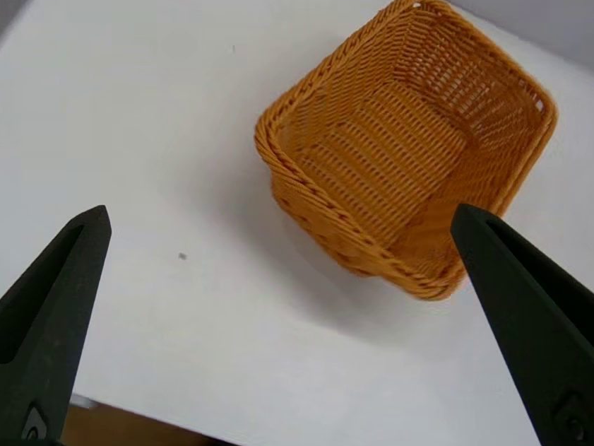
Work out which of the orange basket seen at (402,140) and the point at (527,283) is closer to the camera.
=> the point at (527,283)
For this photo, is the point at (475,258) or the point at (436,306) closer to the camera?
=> the point at (475,258)
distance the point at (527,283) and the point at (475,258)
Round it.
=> 2 cm
